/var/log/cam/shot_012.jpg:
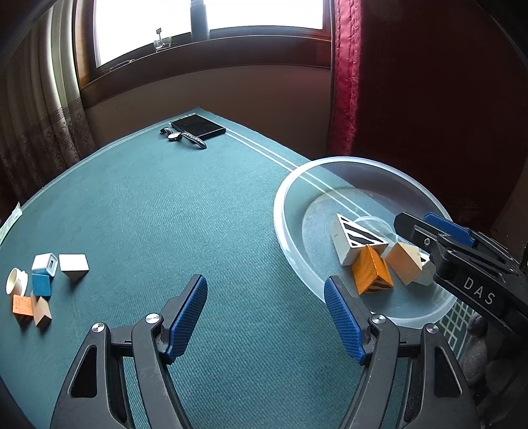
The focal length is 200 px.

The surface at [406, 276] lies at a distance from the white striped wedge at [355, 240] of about 3 inches.
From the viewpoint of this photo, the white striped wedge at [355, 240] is 6 inches away.
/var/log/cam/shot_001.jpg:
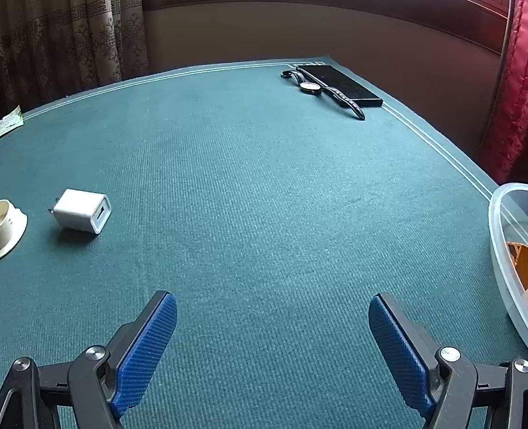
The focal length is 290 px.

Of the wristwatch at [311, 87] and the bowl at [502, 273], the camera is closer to the bowl.
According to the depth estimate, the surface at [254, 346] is 6 inches from the camera.
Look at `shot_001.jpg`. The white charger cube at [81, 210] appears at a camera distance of 7 inches.
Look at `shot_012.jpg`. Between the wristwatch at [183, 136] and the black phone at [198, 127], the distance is 2 inches.
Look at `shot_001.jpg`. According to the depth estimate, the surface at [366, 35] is 23 inches from the camera.
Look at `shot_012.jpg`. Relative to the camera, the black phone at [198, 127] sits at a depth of 15 inches.
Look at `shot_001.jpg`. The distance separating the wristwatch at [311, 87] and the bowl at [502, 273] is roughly 14 inches.
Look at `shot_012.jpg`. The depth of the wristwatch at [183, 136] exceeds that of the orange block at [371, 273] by 8 inches.
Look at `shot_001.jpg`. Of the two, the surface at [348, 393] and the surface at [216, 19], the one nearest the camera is the surface at [348, 393].
